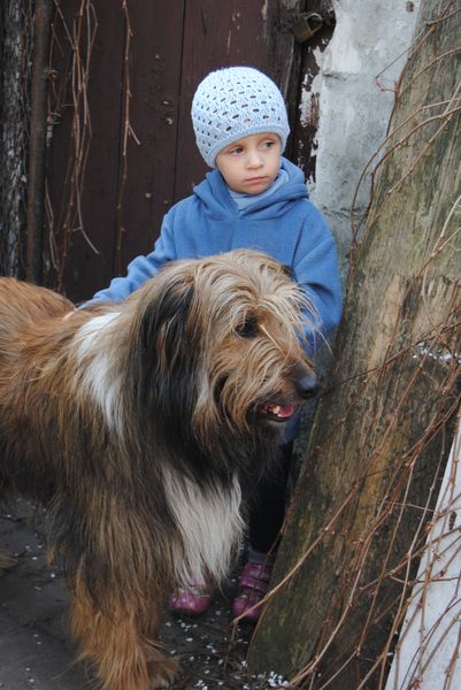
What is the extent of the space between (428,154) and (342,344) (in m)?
0.65

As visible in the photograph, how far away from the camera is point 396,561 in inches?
106

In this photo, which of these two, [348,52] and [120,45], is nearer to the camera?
[348,52]

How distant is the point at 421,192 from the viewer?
2.66 m

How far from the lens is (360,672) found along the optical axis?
2797mm

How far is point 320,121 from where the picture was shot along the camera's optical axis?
3.50 meters

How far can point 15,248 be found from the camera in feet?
16.4

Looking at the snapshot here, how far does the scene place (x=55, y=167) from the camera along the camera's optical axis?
4.79m

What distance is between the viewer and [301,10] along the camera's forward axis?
3508 millimetres

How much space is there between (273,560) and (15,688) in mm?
1119

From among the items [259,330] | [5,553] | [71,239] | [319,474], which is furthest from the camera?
[71,239]

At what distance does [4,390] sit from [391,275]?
1302 millimetres

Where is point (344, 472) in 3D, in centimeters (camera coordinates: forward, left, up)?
(284, -36, -41)

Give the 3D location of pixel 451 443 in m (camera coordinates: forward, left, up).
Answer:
(2.53, -0.63, -0.28)

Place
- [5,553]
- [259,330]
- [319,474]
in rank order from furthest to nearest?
[5,553] → [319,474] → [259,330]

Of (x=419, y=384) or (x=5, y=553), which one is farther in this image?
(x=5, y=553)

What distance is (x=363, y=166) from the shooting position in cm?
339

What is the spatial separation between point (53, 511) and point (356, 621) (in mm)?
1026

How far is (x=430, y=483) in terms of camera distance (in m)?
2.61

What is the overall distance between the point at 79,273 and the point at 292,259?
81.8 inches

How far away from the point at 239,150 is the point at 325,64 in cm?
76

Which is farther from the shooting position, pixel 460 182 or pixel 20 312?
pixel 20 312

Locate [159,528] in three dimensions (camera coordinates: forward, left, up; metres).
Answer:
(2.64, 0.21, -0.54)
